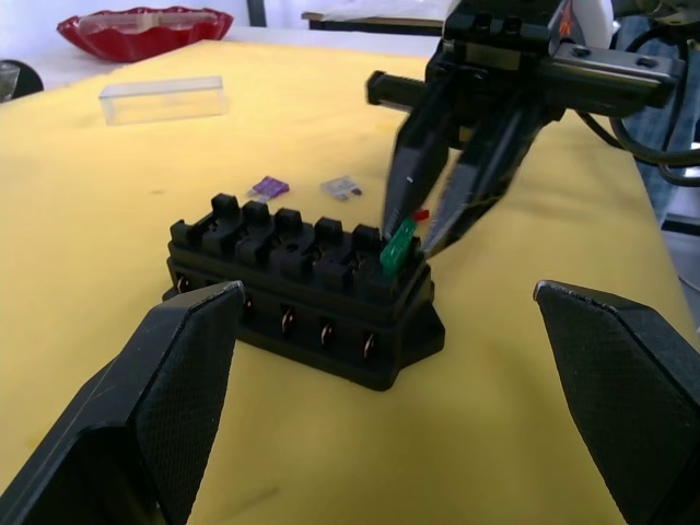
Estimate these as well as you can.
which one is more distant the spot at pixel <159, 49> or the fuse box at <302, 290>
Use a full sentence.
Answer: Out of the spot at pixel <159, 49> and the fuse box at <302, 290>, the one further from the camera is the spot at pixel <159, 49>.
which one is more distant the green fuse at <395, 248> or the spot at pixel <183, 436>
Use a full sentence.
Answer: Out of the green fuse at <395, 248> and the spot at pixel <183, 436>, the one further from the camera is the green fuse at <395, 248>.
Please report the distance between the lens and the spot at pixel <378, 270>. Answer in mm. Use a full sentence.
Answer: From where the picture was taken, the spot at pixel <378, 270> is about 130 mm away.
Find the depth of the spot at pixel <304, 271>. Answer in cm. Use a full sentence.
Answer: Looking through the camera, the spot at pixel <304, 271> is about 13.7 cm away.
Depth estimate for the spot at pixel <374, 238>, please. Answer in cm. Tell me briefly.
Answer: The depth of the spot at pixel <374, 238> is 14.4 cm.
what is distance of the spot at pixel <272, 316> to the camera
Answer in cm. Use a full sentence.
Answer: Looking through the camera, the spot at pixel <272, 316> is about 14.6 cm away.
